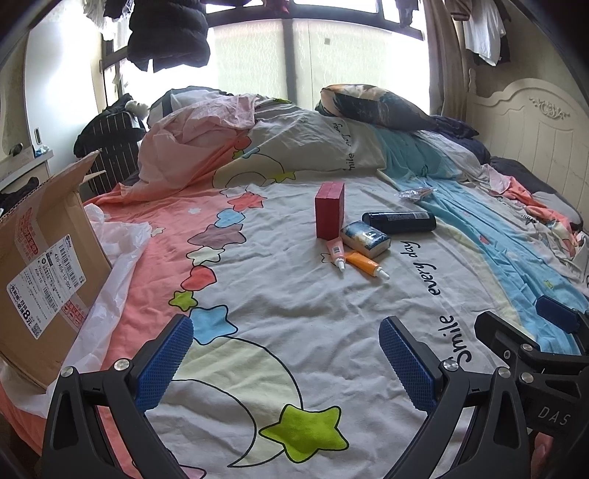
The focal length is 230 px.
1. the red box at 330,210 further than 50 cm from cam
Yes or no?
No
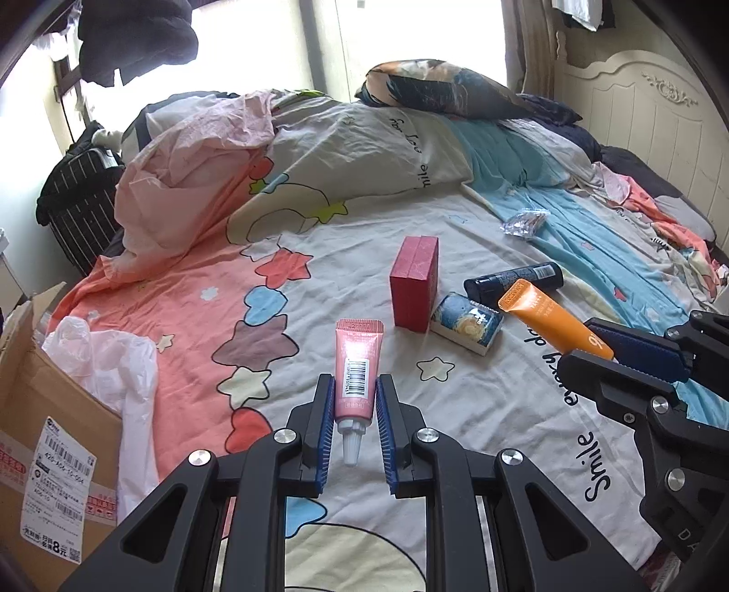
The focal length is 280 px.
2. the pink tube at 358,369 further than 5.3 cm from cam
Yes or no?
Yes
